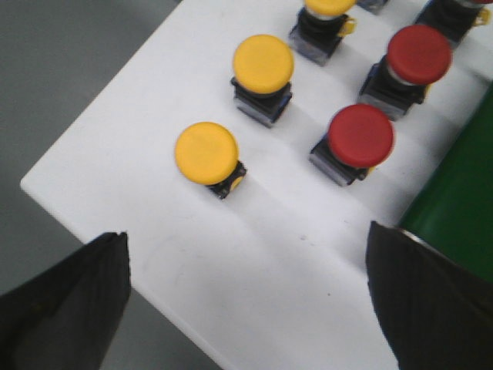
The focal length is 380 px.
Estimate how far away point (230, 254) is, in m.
0.281
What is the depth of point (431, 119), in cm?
29.5
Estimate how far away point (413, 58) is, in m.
0.228
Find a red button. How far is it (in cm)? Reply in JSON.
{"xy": [360, 138], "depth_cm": 21.9}
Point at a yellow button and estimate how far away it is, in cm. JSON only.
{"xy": [263, 61], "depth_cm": 23.1}
